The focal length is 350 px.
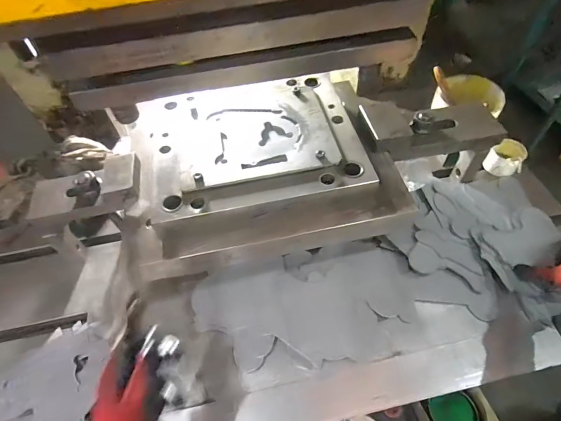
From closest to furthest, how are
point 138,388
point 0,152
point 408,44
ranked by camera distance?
point 138,388 → point 408,44 → point 0,152

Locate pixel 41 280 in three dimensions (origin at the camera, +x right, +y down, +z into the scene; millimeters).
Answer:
(-478, 139, 691)

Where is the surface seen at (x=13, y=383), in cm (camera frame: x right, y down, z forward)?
(-40.4, 26.2, 52.4)

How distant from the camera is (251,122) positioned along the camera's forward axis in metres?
0.573

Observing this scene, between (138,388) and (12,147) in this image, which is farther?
(12,147)

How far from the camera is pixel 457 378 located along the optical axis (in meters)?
0.528

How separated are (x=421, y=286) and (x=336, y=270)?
0.145 m

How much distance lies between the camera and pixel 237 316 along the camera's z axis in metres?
0.557

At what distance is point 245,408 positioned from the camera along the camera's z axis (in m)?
0.504

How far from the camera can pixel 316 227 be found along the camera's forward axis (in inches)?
20.33

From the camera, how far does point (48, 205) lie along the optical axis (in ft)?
1.828

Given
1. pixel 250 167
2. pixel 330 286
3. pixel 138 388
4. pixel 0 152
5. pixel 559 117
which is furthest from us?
pixel 559 117

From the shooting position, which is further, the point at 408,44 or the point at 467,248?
the point at 408,44

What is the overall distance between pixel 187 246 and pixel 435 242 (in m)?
0.428

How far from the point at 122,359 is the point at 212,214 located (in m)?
0.211

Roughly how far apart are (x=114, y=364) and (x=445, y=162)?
0.718m

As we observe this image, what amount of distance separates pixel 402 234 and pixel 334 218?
181 millimetres

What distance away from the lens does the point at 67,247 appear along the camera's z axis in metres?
0.618

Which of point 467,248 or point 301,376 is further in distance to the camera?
point 467,248

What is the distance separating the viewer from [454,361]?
21.17 inches

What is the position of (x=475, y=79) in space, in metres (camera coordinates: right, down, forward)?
(0.431, -0.288, 0.763)

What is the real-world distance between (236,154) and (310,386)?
36.7 cm

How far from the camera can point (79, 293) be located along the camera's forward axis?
25.73 inches
